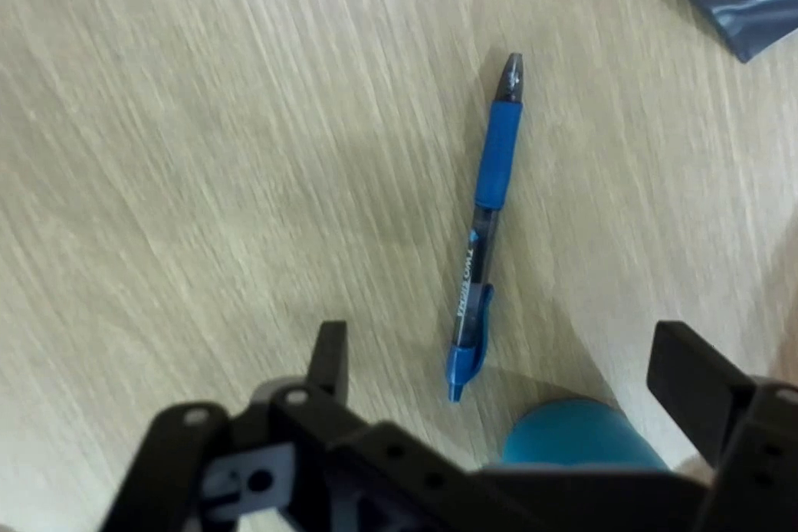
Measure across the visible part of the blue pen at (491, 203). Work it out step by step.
Physical span ≈ 13.5 cm
Edge pixels: (459, 399), (516, 53)
Span in pixels = √((516 − 459)² + (399 − 53)²) = 351 px
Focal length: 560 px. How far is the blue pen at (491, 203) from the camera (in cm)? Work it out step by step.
Distance = focal length × physical span / span in pixels = 560 × 13.5 / 351 = 21.5 cm
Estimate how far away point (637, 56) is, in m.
0.195
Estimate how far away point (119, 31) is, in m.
0.190
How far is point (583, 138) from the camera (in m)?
0.204
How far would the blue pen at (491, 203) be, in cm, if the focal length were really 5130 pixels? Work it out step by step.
Distance = focal length × physical span / span in pixels = 5130 × 13.5 / 351 = 197.3 cm
